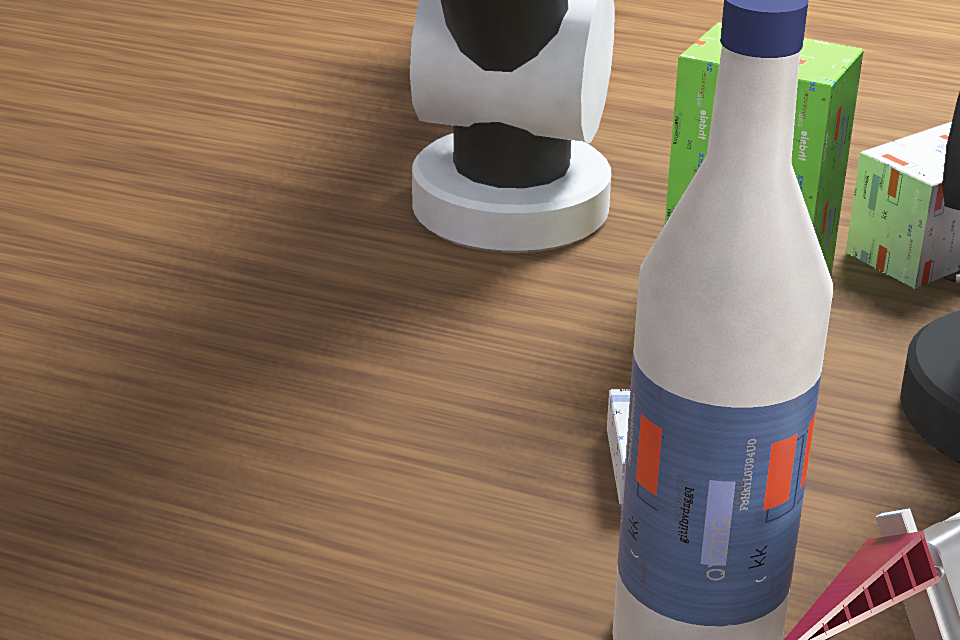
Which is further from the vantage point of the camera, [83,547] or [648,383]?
[83,547]

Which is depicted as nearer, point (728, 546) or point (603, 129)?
point (728, 546)

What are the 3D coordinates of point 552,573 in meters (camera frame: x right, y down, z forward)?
(0.035, 0.121, 0.772)

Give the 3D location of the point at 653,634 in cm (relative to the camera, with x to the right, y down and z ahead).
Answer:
(7.4, 13.5, 69.5)

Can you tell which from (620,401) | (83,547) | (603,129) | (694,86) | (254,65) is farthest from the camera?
(254,65)

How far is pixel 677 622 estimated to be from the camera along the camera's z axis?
2.245ft

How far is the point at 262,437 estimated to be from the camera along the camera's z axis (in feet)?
2.84

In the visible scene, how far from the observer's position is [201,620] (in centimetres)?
73.9

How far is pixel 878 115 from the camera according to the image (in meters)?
1.26

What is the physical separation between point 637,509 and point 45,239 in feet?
1.75

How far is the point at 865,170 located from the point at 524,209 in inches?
8.53

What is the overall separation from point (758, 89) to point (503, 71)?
1.422 ft

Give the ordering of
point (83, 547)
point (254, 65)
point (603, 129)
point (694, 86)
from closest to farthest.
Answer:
point (83, 547) < point (694, 86) < point (603, 129) < point (254, 65)

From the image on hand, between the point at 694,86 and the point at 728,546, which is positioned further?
the point at 694,86

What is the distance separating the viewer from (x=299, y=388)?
2.981 ft

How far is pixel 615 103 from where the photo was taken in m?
1.27

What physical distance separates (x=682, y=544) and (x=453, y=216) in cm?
42.7

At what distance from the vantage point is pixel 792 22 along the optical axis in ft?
1.88

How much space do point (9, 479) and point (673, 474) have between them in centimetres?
36.7

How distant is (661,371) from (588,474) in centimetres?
21.7

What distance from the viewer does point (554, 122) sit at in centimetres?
101.6

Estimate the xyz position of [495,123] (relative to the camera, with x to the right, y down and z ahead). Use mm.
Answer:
(10, -125, 1034)

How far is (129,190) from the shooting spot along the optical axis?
112.3 cm
